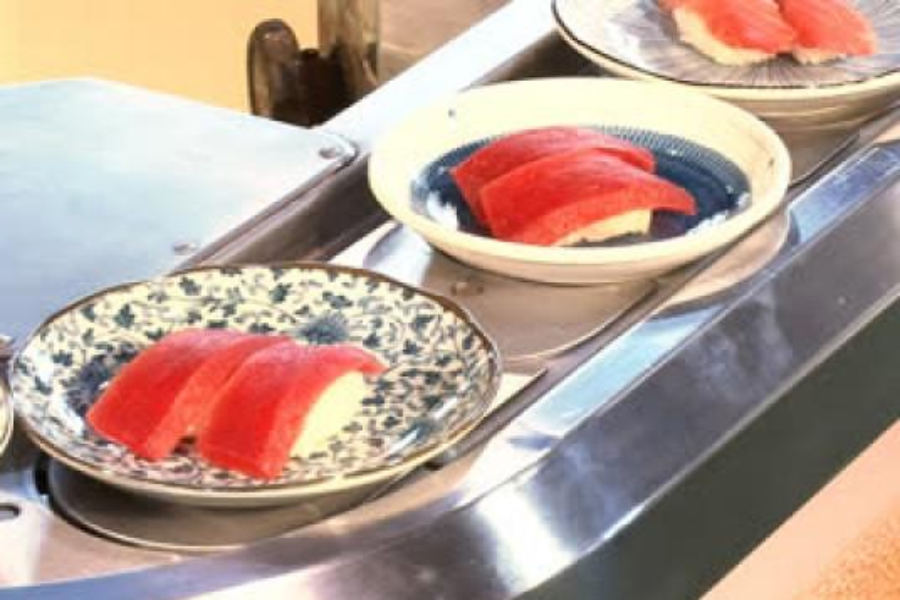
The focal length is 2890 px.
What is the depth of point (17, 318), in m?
0.999
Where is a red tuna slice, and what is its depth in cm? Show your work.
Location: (573, 195)
Edge pixels: (484, 205), (684, 190)
Apparent size = √((684 − 484)² + (205 − 190)²) = 201 px
Real size ≈ 7.0 cm
Depth = focal length × real size / apparent size = 2890 × 7.0 / 201 = 100.6 cm
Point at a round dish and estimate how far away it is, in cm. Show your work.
Location: (266, 305)
Edge pixels: (10, 382), (497, 368)
Apparent size = √((497 − 10)² + (382 − 368)²) = 487 px
Real size ≈ 15.8 cm
Depth = focal length × real size / apparent size = 2890 × 15.8 / 487 = 93.8 cm
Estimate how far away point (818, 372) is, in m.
1.003
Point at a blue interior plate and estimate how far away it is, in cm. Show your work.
Location: (670, 162)
Edge pixels: (412, 192), (748, 182)
Apparent size = √((748 − 412)² + (192 − 182)²) = 336 px
Real size ≈ 12.2 cm
Depth = focal length × real size / apparent size = 2890 × 12.2 / 336 = 104.9 cm
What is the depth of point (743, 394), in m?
0.974
